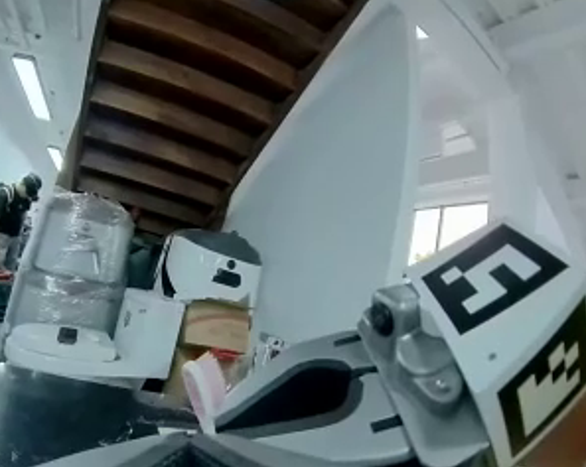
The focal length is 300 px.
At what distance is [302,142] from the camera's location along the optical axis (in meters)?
2.039

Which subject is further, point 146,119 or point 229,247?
point 146,119

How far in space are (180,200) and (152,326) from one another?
1.719 m

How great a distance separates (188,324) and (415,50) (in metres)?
1.753

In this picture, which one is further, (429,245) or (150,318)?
(429,245)

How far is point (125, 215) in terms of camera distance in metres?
1.417

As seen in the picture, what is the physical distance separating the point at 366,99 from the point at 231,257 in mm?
1117

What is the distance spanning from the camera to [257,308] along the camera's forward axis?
6.095ft

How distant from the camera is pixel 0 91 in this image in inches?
88.14

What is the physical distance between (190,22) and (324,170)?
1165 millimetres

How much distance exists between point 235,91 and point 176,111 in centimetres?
42.9

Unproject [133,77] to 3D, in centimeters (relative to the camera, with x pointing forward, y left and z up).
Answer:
(166.5, 94.8, 106.1)

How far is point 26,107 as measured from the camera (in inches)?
110.10

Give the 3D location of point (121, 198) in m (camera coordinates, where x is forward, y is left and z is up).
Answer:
(2.278, 1.440, 0.354)

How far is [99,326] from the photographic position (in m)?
1.220

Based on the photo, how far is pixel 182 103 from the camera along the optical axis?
6.319ft

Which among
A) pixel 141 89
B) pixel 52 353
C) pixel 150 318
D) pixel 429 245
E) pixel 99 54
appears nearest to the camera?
pixel 52 353

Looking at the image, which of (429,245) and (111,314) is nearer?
(111,314)

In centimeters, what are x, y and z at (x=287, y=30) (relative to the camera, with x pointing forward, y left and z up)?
(163.9, -3.3, 116.8)

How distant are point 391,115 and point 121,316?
5.309 feet

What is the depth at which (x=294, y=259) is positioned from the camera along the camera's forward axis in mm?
1721

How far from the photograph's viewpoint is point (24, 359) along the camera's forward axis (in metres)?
0.663

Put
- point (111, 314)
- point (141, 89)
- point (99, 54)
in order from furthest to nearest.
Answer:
point (141, 89) > point (99, 54) > point (111, 314)
